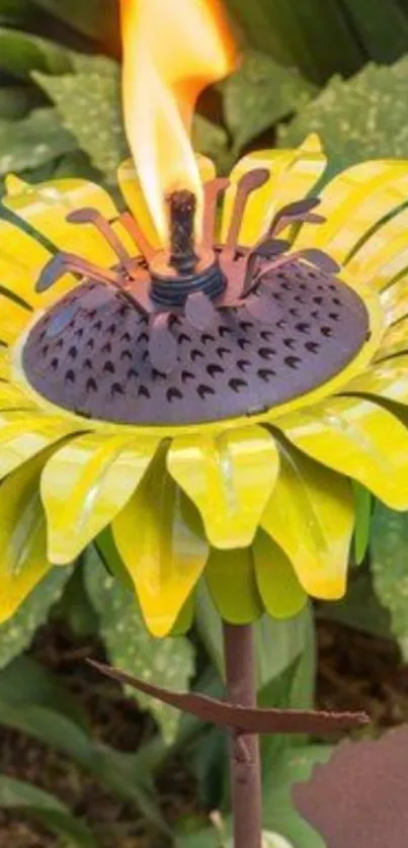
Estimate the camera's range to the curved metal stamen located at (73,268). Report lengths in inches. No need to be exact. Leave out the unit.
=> 32
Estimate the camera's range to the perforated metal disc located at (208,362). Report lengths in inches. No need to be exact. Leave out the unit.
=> 31
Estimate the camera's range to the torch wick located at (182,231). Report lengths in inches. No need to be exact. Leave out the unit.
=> 32
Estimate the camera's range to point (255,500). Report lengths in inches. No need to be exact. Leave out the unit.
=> 30
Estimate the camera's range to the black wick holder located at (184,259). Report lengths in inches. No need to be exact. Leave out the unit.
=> 32
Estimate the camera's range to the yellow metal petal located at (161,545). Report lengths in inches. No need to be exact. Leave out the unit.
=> 30
